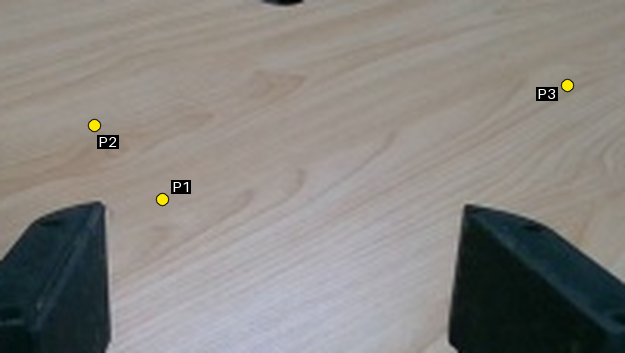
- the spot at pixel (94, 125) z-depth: 13.5in
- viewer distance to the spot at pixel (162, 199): 12.6in
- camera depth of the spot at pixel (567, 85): 18.0in
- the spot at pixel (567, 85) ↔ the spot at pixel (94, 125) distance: 11.7in
